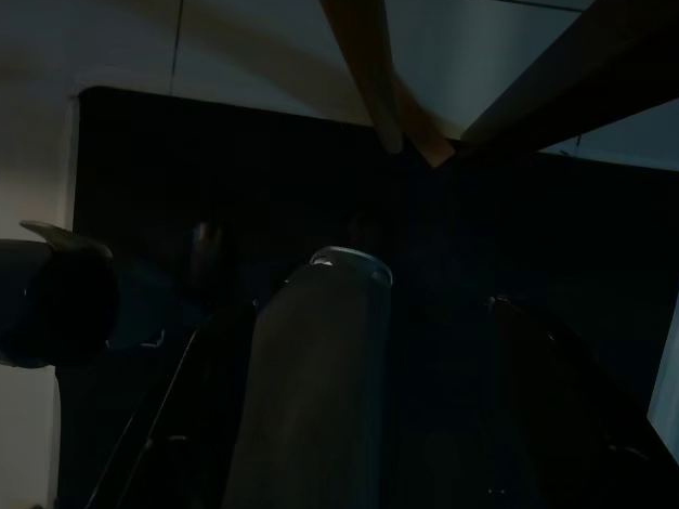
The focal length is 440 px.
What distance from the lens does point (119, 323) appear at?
332 mm

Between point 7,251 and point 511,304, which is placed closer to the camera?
point 511,304

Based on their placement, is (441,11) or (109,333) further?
(441,11)

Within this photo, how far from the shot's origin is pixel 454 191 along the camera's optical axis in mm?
567

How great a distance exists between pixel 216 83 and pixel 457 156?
34.4 centimetres

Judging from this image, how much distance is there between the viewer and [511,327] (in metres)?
0.087

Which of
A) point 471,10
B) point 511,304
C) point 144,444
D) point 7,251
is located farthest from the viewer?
point 471,10

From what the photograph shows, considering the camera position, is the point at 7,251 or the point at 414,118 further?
the point at 414,118

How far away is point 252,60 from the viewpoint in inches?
23.11

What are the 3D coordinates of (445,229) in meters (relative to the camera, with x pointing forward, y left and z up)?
(0.573, -0.140, 0.034)

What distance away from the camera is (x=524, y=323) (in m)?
0.082

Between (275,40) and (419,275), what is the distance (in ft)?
1.219

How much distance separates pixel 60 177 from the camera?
0.636 metres

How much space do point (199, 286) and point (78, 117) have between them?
0.305 m

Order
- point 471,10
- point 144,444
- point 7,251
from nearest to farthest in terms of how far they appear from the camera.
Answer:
point 144,444 → point 7,251 → point 471,10

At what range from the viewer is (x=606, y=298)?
1.870 feet

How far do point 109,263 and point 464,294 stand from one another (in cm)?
42.6

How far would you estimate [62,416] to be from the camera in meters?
0.669

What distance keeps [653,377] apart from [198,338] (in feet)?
2.224

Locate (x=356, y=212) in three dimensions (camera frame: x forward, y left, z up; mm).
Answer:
(584, -23, 57)

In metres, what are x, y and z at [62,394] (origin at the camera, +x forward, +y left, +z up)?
(0.665, 0.425, -0.215)

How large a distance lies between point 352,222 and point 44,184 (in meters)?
0.463

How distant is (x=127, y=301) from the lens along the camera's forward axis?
34.6 centimetres
